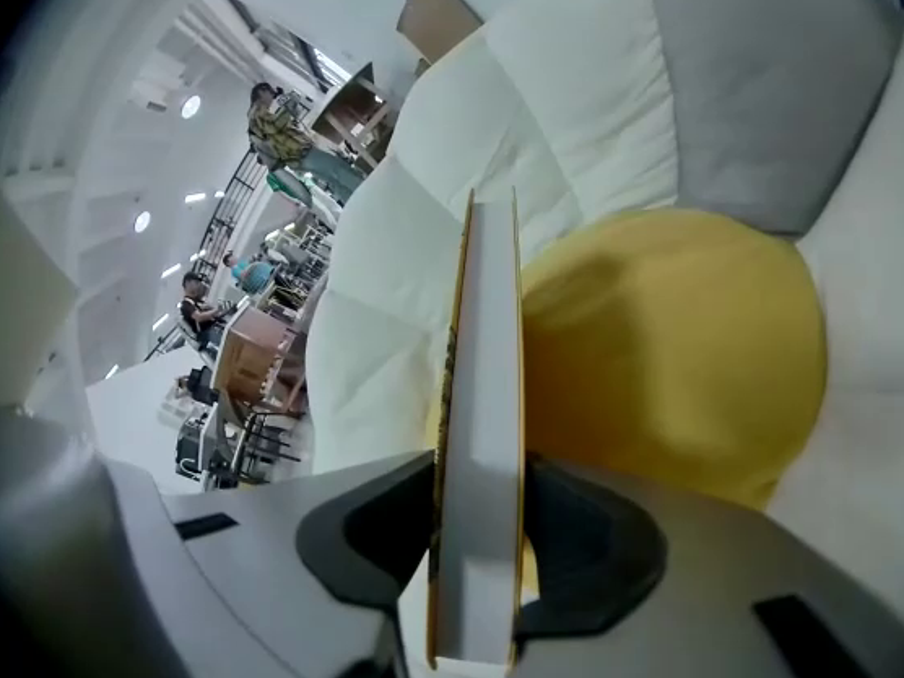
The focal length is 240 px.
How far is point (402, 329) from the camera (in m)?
0.351
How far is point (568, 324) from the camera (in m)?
0.198
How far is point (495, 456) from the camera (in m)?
0.089
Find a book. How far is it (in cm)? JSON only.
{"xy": [478, 446], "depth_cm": 9.1}
